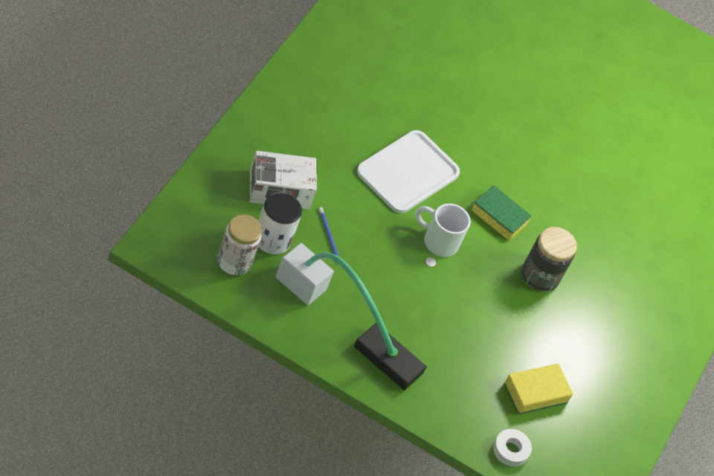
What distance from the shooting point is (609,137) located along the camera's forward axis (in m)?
4.144

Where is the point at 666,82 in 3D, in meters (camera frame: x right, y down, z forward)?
(0.678, -0.340, 4.279)

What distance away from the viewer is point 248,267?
3700 mm

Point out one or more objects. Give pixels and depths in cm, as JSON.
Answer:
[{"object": "pencil", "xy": [328, 231], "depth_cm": 381.3}, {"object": "tray", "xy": [408, 171], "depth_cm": 395.5}]

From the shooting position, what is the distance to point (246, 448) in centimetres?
428.7

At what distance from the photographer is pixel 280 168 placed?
3800mm

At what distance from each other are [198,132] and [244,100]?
0.820 metres

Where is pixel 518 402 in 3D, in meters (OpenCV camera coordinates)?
(0.304, 0.310, 3.664)

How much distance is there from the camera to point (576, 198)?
158.38 inches

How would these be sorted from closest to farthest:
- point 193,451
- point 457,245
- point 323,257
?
point 323,257 < point 457,245 < point 193,451

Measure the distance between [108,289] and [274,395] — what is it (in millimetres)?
450

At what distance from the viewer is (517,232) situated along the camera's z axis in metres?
3.921

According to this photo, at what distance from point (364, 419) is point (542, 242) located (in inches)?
32.16

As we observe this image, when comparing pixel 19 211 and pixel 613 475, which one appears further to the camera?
pixel 19 211

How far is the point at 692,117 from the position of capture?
166.79 inches

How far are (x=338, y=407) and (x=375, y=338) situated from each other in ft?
2.518

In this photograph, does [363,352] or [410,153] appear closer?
[363,352]

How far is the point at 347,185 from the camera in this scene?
3900mm
